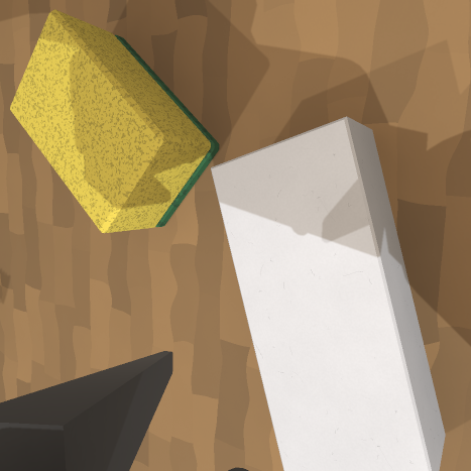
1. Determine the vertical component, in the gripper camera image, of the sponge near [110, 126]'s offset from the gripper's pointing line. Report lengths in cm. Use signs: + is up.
7.8
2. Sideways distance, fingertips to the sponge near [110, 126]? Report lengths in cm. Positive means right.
-8.8
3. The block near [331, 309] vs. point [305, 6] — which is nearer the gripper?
block near [331, 309]
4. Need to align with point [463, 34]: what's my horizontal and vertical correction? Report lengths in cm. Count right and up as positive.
5.0, 10.6
